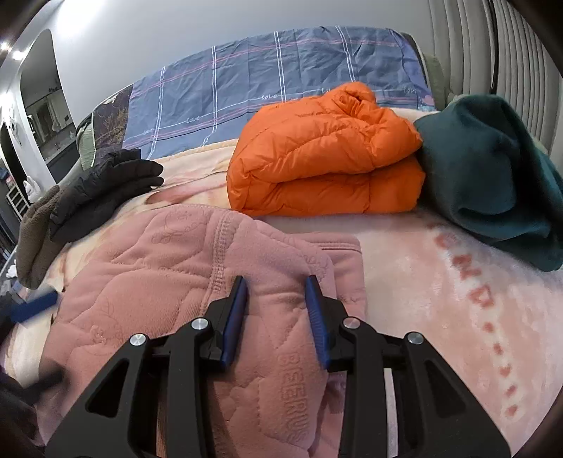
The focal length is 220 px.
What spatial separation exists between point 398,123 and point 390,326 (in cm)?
18.5

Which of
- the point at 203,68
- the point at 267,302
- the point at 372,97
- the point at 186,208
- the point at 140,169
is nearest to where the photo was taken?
the point at 267,302

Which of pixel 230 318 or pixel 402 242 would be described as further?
pixel 402 242

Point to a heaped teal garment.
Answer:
(493,176)

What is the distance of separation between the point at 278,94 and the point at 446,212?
0.841 meters

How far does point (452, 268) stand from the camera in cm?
14.8

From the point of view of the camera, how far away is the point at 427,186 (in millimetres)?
184

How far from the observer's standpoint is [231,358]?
0.069m

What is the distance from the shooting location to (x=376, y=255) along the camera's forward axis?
0.183 metres

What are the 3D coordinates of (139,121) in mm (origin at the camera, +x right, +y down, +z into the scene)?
(-742, -574, 867)

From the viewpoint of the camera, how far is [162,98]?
32.80 inches

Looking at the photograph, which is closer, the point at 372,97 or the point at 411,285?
the point at 411,285

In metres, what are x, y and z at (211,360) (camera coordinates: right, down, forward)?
(-0.023, 0.045, 0.062)

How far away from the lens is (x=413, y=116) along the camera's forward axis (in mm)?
420

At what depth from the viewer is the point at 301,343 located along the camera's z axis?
0.082 m

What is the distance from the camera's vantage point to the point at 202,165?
571mm

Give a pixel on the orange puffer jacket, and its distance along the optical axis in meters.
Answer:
[327, 152], 0.189 meters

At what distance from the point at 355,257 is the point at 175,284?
0.359ft

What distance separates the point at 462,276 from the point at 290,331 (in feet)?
0.540
